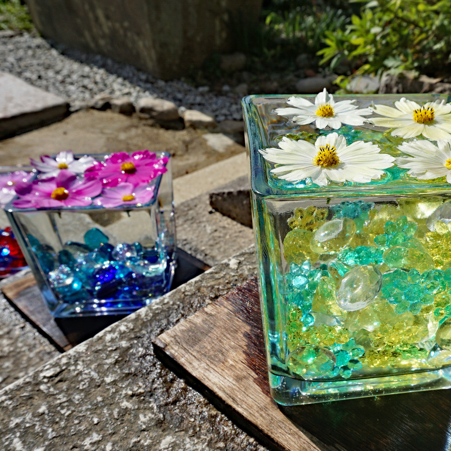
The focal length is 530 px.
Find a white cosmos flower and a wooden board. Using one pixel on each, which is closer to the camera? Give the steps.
White cosmos flower: at (328, 160), depth ≈ 24.6 cm
Wooden board: at (84, 324), depth ≈ 41.4 cm
Compare the depths: 24.6 < 41.4
Answer: white cosmos flower
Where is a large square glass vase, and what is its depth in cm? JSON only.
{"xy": [386, 262], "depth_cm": 25.5}
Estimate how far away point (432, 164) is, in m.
0.25
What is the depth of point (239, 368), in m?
0.32
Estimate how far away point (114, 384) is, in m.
0.33
